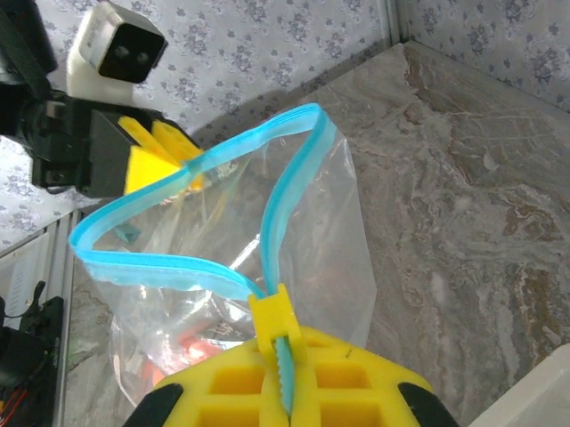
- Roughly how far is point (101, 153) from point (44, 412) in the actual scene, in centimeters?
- As the crow flies, point (101, 153) to point (44, 412) is 38.2 centimeters.
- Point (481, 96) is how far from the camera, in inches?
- The camera is separated from point (481, 96) by 19.5 inches.
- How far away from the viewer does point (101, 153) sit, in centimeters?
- Looking through the camera, point (101, 153) is about 22.7 centimeters away.
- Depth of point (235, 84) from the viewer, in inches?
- Point (235, 84) lies at roughly 25.7 inches from the camera.
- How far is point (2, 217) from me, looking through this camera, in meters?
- From the lens, point (2, 217) is about 0.647 meters away.
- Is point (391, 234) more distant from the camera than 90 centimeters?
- No.
